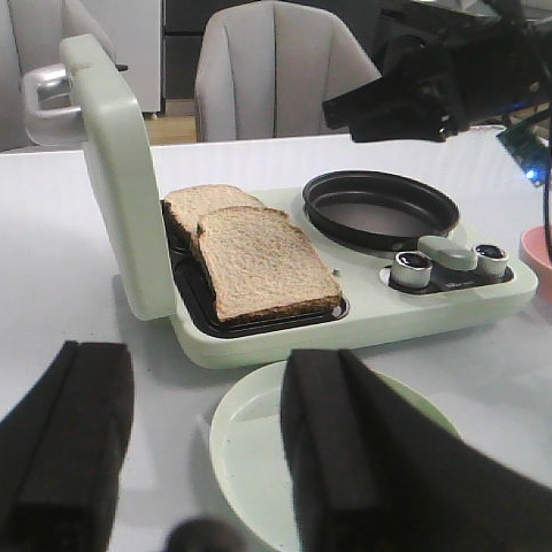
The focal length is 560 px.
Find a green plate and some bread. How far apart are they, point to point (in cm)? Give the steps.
Green plate: pixel (246, 445), depth ≈ 41.5 cm
Bread: pixel (267, 273), depth ≈ 48.5 cm
Difference in the image plane ≈ 12.6 cm
Depth difference = 48.5 - 41.5 = 7.0 cm
Distance = sqrt(difference in the image plane^2 + depth difference^2) = sqrt(12.6^2 + 7.0^2) = 14.4 cm
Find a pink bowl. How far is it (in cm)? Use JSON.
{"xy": [533, 252], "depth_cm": 61.0}
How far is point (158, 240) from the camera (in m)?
0.364
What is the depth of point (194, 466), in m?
0.404
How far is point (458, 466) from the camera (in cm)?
7.4
